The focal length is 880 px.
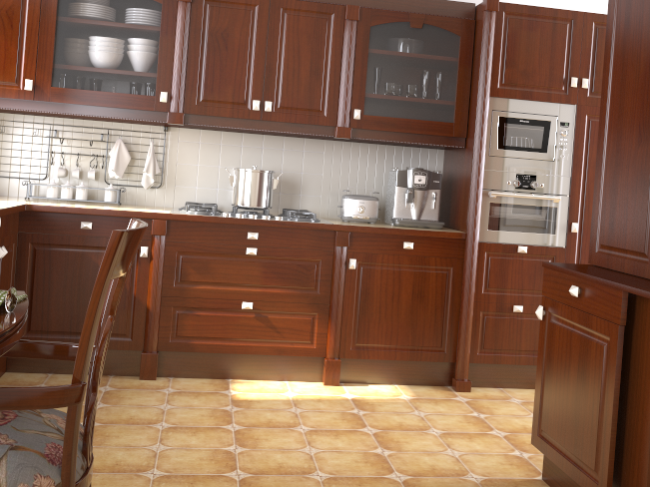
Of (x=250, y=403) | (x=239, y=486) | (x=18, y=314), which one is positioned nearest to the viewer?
(x=18, y=314)

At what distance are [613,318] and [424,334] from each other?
1992 millimetres

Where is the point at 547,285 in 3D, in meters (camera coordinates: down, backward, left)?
(0.15, -3.16, -0.80)

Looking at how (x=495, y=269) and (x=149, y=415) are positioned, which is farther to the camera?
(x=495, y=269)

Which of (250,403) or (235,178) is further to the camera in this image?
(235,178)

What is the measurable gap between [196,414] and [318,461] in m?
0.74

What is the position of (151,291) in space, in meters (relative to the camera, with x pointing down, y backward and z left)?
(0.23, -4.36, 0.84)

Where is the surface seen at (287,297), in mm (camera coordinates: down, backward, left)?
(270, -4472, 188)

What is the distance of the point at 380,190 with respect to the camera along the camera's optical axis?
5.07 meters

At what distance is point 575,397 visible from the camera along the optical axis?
288 centimetres

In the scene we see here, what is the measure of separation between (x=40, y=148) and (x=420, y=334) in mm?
2263

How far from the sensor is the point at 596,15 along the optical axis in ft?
15.0

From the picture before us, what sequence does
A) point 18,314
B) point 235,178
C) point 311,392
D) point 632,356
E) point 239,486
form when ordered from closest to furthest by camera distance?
point 18,314
point 632,356
point 239,486
point 311,392
point 235,178

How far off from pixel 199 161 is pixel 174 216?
688 mm

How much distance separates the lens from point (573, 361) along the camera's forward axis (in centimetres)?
291

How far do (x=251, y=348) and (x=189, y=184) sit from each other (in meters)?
1.05

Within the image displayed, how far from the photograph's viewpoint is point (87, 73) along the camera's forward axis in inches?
172

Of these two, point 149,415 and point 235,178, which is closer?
point 149,415

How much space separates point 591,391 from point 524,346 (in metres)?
1.91

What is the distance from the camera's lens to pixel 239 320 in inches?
175

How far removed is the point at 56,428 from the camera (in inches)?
62.7

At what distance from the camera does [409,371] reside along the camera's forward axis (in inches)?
182

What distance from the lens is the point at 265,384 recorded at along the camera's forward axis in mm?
4437
